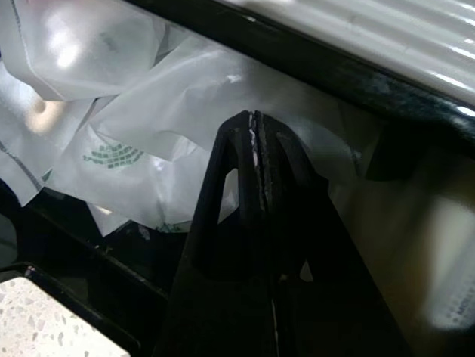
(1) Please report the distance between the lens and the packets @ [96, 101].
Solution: 14.5 centimetres.
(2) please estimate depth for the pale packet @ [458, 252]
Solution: 11.5 centimetres.
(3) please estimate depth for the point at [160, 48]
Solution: 13.7 centimetres.
